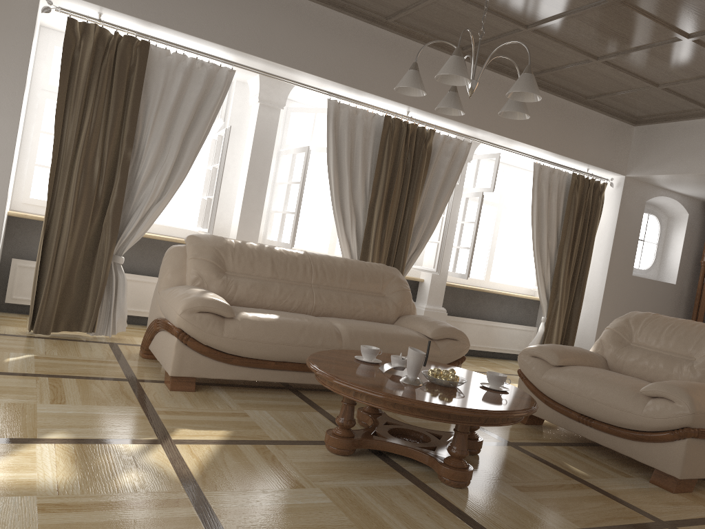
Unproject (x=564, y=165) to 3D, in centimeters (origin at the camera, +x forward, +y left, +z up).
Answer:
(644, -224, 104)

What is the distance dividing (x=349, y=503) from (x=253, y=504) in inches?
15.1

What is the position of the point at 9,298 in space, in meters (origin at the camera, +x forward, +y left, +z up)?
(4.77, 2.68, -0.27)

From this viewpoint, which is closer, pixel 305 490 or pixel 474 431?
pixel 305 490

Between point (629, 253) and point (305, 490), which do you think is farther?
point (629, 253)

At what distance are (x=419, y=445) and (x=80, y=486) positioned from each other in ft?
5.02

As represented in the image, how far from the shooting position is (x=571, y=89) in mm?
6019

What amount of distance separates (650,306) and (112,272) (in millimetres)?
5912

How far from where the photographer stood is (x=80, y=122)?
4291 mm

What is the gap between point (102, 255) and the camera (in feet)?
14.6

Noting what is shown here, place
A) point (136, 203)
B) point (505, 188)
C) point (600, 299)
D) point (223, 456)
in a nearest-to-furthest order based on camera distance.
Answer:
point (223, 456) < point (136, 203) < point (600, 299) < point (505, 188)

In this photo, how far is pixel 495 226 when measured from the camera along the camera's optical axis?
725 centimetres

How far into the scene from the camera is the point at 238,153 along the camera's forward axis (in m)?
5.61

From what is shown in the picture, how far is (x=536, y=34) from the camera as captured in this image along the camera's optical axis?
15.7 ft

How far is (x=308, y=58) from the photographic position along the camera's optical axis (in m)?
4.88

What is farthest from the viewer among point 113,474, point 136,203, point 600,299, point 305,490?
point 600,299

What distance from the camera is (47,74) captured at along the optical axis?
194 inches

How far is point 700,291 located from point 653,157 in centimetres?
192

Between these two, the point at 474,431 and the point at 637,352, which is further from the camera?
the point at 637,352

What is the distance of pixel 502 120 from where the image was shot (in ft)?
19.2

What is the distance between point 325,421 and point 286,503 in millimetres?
1140

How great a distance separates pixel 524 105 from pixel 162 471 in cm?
244

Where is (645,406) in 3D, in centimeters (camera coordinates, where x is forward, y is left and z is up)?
(339, -162, -79)
